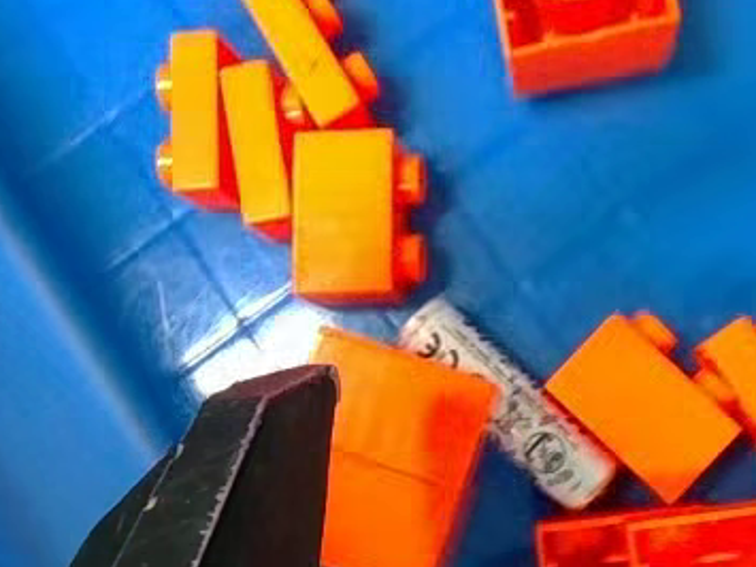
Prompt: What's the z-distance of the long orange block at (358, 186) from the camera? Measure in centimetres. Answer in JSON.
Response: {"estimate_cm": 14.6}

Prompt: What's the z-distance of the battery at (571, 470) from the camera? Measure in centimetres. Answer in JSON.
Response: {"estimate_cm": 14.1}

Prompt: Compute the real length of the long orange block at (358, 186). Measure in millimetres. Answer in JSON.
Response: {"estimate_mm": 30}

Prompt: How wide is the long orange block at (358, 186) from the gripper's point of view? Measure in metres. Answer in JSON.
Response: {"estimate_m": 0.019}

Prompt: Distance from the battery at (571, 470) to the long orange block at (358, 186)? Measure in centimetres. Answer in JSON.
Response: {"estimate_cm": 6.1}

